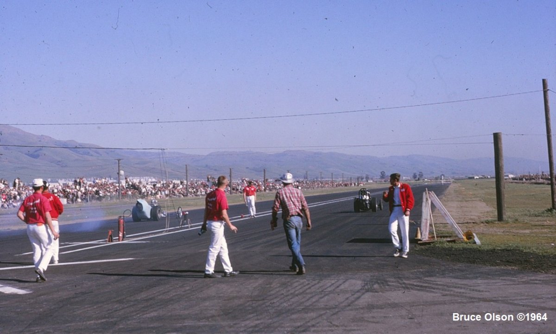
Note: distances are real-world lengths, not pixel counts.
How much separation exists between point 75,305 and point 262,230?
592 inches

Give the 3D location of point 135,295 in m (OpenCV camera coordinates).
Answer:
(-2.35, 2.10, 9.80)

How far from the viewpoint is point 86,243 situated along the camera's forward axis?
2028 centimetres

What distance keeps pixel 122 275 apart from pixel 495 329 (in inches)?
300

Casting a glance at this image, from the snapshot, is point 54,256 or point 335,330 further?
point 54,256

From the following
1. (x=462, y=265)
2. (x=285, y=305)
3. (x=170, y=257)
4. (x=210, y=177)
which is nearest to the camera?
(x=285, y=305)

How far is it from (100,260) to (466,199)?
4447cm

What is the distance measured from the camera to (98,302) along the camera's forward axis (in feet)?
30.4

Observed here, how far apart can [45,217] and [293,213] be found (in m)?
4.80

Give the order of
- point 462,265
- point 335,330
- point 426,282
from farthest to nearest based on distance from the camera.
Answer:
1. point 462,265
2. point 426,282
3. point 335,330

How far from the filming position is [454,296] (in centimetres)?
912

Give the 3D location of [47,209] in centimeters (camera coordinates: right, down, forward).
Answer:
(-444, 83, 1152)

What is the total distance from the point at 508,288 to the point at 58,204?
31.2 feet

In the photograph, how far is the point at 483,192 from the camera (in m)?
74.5

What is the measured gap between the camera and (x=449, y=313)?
26.2 ft

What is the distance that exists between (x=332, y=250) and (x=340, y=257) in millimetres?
1681

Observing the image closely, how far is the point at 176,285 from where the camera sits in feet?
35.2

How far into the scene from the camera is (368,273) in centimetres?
1166

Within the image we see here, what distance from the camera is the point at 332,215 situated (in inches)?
1339

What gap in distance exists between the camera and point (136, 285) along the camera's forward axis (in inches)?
424

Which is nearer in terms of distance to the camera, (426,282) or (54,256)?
(426,282)

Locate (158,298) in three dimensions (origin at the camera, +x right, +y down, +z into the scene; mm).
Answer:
(-1900, 2084, 9516)

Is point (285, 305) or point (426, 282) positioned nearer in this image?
point (285, 305)
